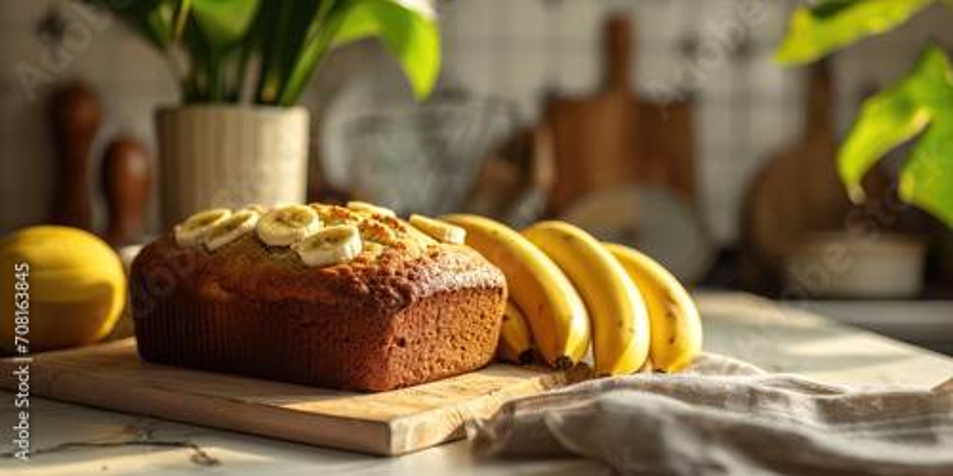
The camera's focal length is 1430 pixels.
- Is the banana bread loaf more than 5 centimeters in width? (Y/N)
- Y
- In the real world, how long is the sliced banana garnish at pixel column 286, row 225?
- about 3.4 centimeters
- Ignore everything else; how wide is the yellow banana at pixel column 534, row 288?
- about 3.3 centimeters
